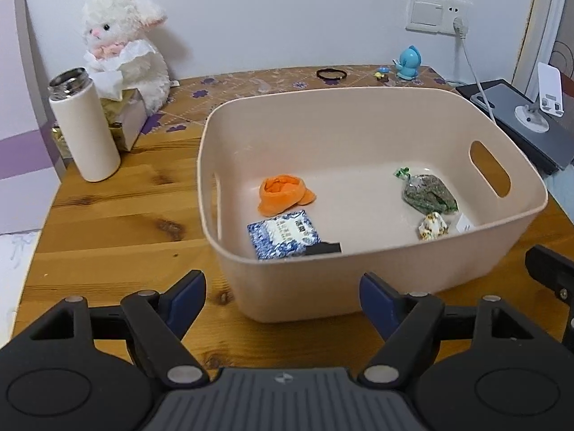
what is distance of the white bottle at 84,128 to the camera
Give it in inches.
around 14.3 inches

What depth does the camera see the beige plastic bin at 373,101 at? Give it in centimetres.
around 35.7 centimetres

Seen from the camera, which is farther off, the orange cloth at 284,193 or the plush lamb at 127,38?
the plush lamb

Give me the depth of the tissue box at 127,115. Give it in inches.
around 17.9 inches

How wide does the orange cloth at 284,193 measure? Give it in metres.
around 0.054 metres

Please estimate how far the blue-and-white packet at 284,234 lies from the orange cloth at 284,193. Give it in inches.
around 2.0 inches

